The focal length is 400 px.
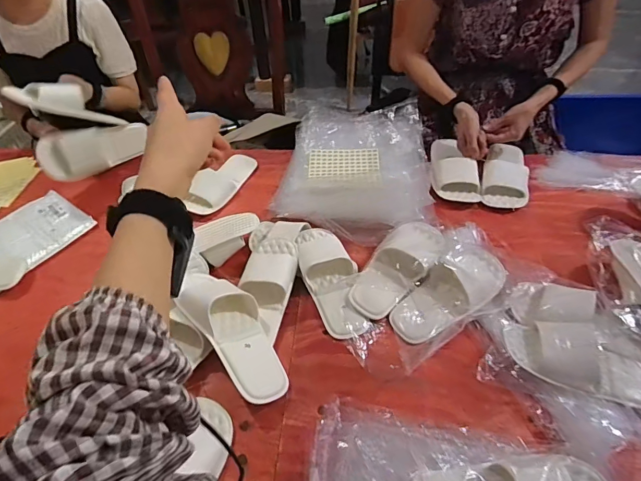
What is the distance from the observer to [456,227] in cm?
85.3

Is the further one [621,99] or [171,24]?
[621,99]

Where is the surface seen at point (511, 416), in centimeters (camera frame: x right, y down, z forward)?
(28.2, 26.1, 61.9)

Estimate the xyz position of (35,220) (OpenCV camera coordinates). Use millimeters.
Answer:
(-663, -45, 894)

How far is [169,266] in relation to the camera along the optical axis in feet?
0.962

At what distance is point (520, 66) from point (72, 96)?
1052mm

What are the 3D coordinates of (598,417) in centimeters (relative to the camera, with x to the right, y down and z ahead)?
(37.3, 23.9, 57.2)

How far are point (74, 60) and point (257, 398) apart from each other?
1.037 meters

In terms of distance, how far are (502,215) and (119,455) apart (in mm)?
875

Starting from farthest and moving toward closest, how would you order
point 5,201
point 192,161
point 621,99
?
1. point 621,99
2. point 5,201
3. point 192,161

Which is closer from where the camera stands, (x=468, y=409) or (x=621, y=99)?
(x=468, y=409)

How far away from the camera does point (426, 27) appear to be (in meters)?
1.016

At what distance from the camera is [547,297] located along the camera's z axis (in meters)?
0.712

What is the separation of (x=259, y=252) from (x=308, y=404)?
29.3 cm

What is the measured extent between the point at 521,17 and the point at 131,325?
1048 mm

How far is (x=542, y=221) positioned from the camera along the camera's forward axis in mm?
885

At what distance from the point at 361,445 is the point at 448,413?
0.143 meters

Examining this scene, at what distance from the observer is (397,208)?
83.9 cm

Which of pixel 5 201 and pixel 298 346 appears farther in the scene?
pixel 5 201

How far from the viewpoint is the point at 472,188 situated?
92.4 centimetres

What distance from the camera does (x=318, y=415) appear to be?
611mm

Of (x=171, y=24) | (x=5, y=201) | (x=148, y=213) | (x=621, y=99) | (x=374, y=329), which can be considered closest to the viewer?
(x=148, y=213)

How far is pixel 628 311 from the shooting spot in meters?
0.644
